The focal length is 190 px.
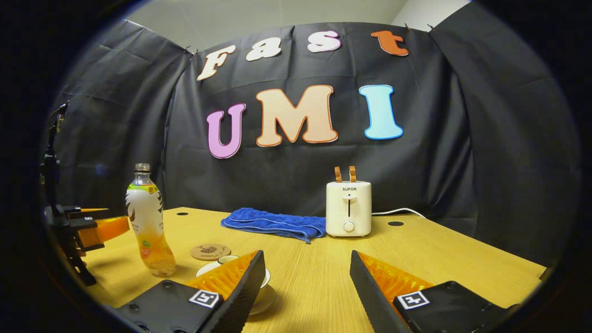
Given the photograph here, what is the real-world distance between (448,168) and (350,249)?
58.2cm

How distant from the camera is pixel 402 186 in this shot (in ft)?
2.125

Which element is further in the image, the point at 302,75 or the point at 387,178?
the point at 302,75

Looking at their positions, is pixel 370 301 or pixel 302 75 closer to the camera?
pixel 370 301

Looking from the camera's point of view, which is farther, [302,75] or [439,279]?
[302,75]

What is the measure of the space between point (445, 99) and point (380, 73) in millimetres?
360

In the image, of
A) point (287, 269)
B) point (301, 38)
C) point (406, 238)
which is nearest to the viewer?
point (287, 269)

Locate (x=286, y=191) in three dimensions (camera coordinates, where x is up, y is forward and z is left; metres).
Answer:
(-0.132, 0.836, 0.047)

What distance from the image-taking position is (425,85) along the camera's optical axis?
617 mm

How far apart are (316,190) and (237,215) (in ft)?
1.224

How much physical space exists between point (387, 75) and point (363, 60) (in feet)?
0.566

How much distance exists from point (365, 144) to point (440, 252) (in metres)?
0.582

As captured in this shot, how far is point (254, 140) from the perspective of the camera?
0.891 m

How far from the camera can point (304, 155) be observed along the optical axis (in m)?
0.820

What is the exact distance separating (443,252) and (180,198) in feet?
4.223

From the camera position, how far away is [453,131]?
54.2 cm

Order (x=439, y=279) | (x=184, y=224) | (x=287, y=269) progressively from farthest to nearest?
(x=184, y=224), (x=287, y=269), (x=439, y=279)

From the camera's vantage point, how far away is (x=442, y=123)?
1.906 ft

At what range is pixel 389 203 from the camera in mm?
667

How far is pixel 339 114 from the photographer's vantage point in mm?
794

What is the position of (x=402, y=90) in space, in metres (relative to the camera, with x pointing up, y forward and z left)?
(0.424, 0.682, -0.494)

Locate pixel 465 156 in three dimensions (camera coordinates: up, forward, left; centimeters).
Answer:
(6.1, 51.3, -71.2)

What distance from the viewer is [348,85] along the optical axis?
79.8 centimetres
